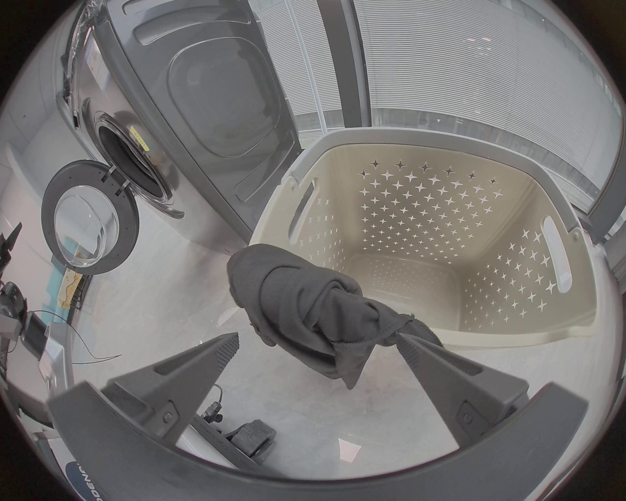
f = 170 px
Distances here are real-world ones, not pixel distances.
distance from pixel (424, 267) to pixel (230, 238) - 54.7 cm
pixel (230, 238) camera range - 43.6 cm
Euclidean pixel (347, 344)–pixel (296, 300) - 5.0 cm
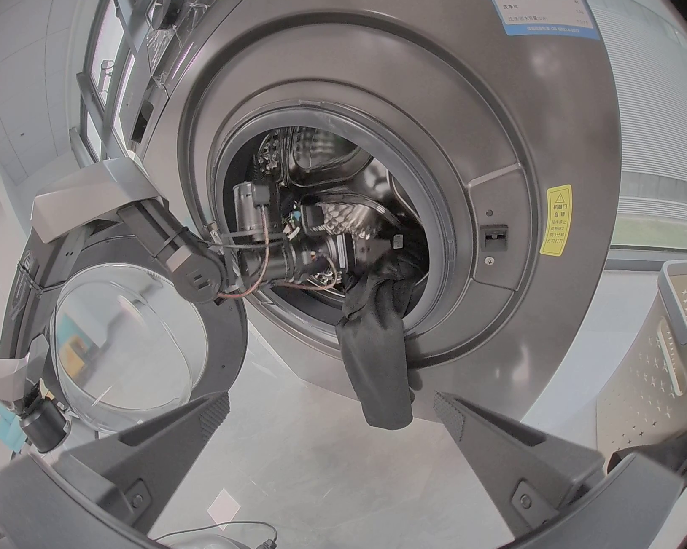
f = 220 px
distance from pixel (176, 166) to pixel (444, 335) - 44.1 cm
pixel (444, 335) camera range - 24.9 cm
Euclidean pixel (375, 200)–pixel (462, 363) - 37.1 cm
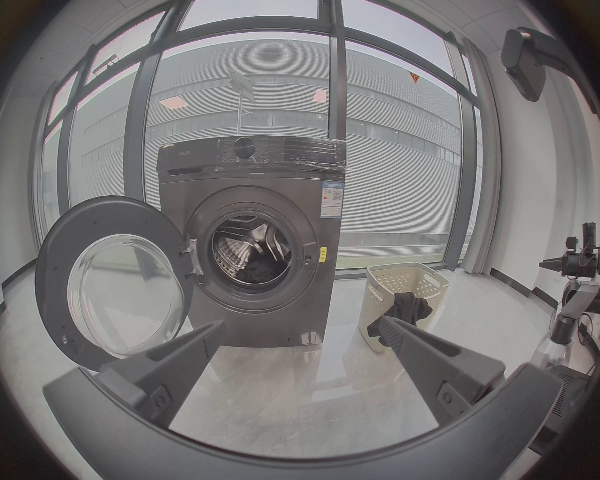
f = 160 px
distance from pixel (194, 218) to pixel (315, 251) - 40.4 cm
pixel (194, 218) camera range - 45.5 cm
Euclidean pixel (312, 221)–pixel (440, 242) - 173.2 cm
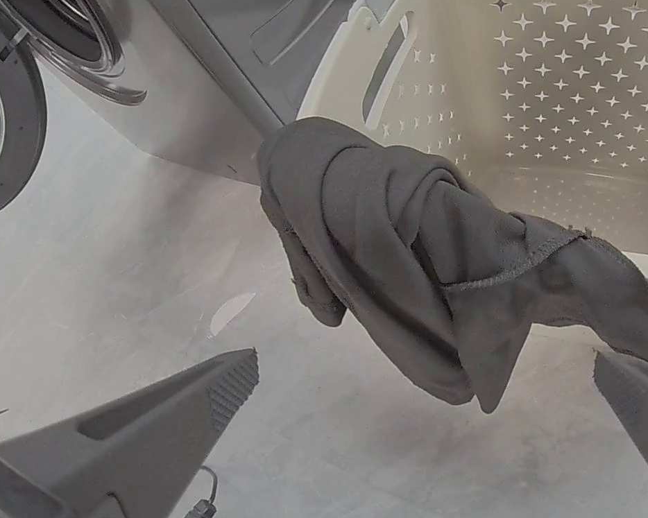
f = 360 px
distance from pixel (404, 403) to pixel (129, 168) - 88.6 cm
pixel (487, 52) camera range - 29.4 cm
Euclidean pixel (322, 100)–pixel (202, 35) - 22.2 cm
